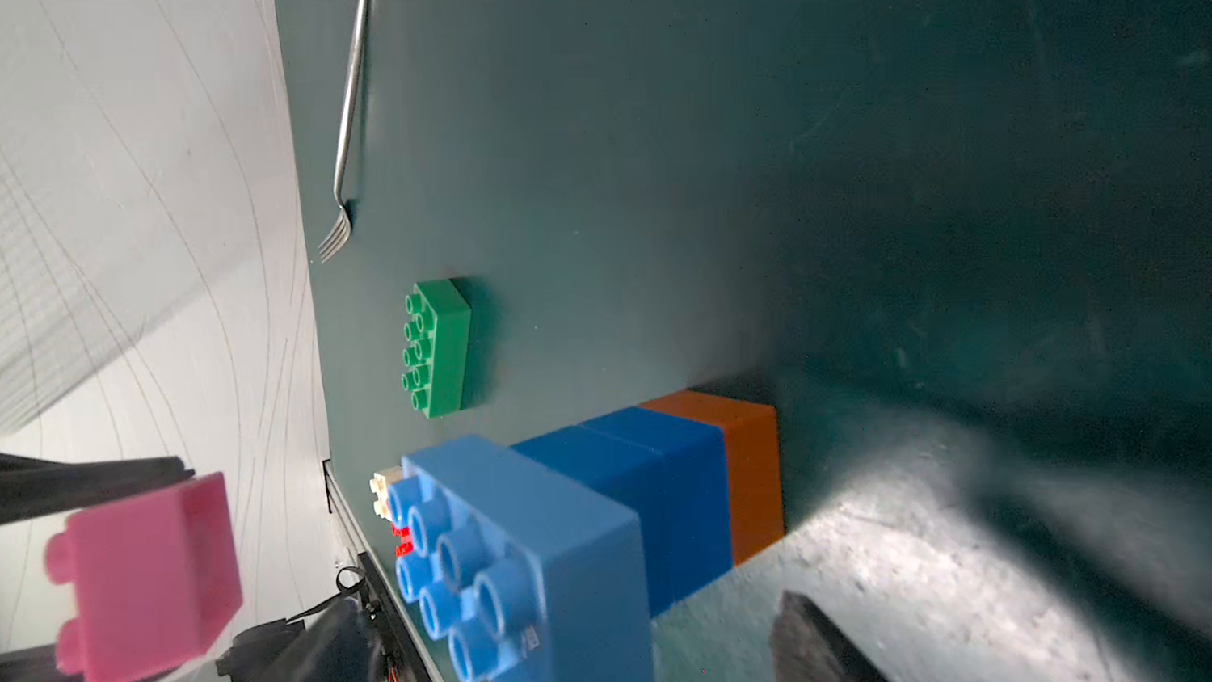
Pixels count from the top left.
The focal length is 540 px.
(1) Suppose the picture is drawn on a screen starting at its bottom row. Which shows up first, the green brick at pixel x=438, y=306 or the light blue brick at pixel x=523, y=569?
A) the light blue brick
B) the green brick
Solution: A
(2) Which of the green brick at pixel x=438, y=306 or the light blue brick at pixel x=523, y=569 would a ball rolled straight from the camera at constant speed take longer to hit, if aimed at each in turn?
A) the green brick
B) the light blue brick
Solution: A
